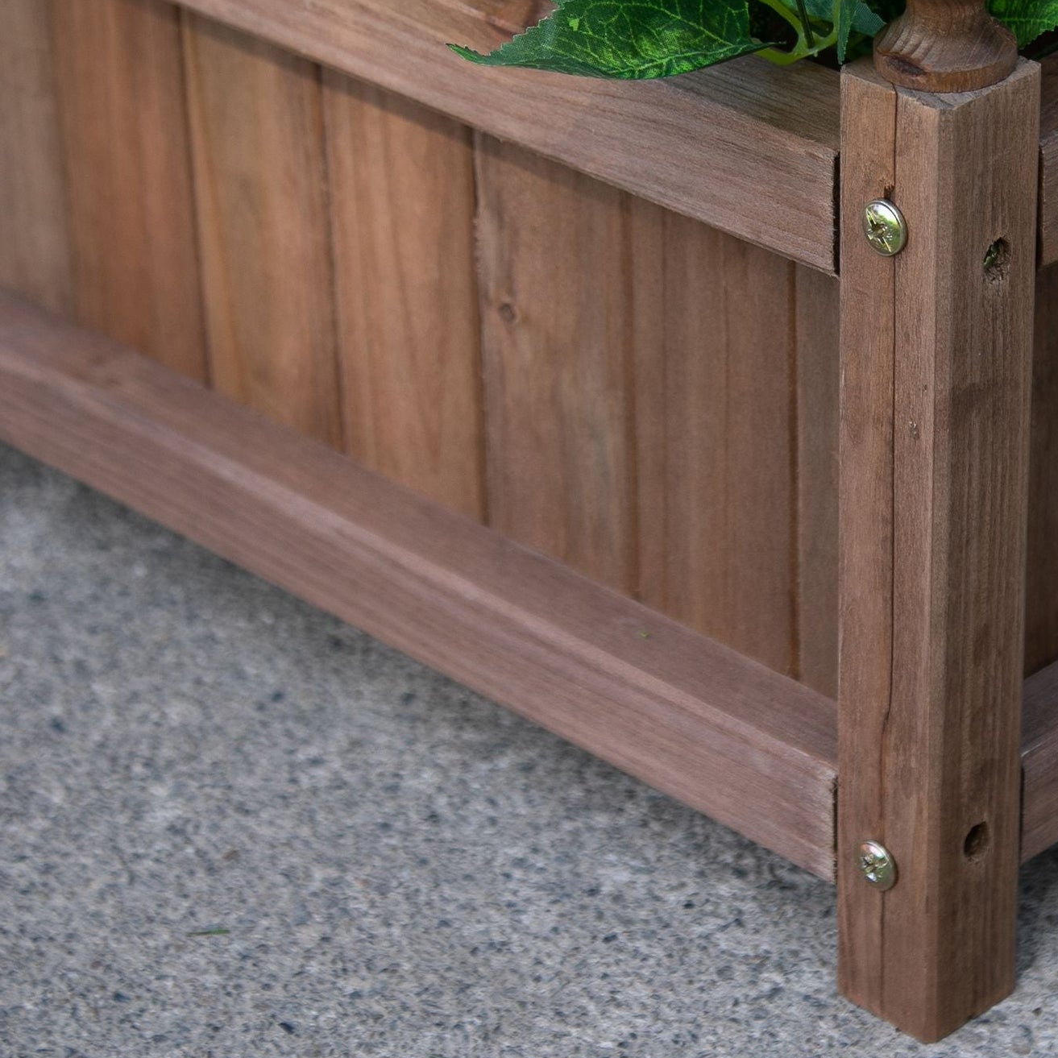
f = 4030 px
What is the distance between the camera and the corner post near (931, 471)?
41.1 in
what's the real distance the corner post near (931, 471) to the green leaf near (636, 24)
5.4 in
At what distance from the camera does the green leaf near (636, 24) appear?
40.5 in
